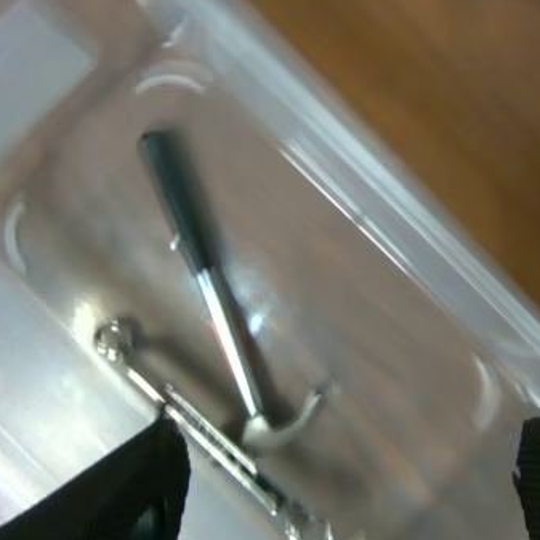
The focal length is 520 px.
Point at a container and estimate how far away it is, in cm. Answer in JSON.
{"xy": [7, 237], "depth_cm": 28.9}
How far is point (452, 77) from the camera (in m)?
0.297
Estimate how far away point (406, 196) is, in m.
0.297
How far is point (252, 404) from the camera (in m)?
0.293
